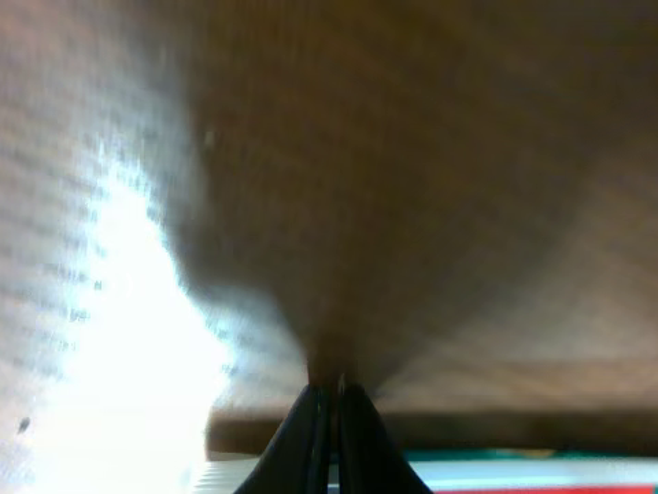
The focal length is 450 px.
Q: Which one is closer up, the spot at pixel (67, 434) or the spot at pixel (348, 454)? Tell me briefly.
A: The spot at pixel (348, 454) is the nearer one.
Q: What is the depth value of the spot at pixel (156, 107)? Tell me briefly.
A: Roughly 6.7cm.
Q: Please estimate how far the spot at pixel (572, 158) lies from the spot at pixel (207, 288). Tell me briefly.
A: 6.8cm
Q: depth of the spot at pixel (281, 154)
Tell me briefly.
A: The spot at pixel (281, 154) sits about 7.2cm away.
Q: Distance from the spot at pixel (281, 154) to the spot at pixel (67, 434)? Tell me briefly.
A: Around 8.3cm, point to point.
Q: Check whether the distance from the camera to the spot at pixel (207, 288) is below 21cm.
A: Yes
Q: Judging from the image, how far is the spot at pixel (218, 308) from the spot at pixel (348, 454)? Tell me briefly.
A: About 3.7cm.
